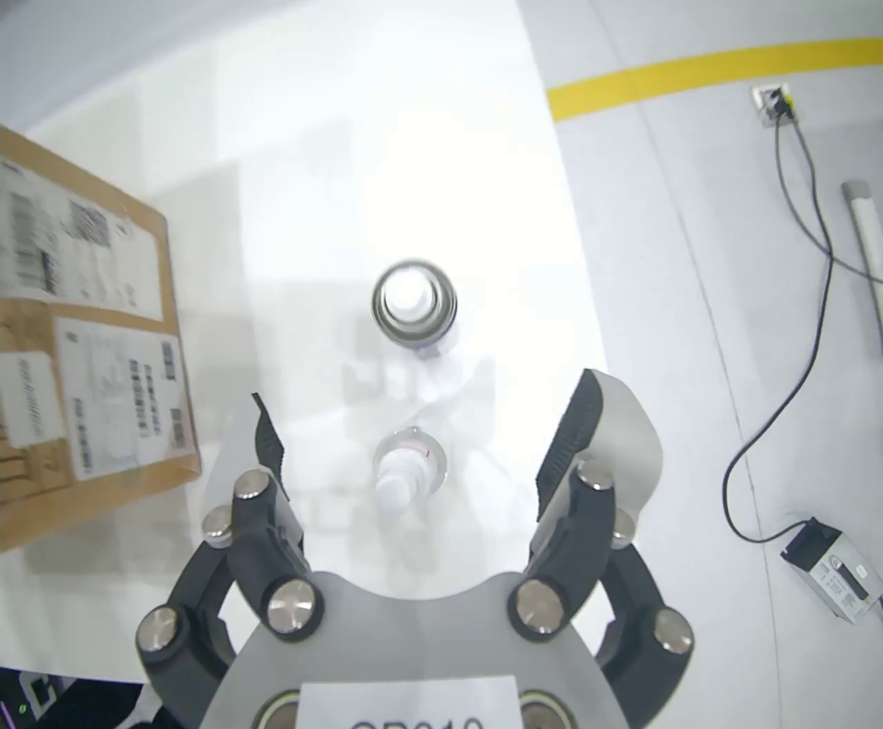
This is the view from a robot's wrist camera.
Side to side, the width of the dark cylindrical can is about 44 mm.
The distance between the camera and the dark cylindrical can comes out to 159 mm.
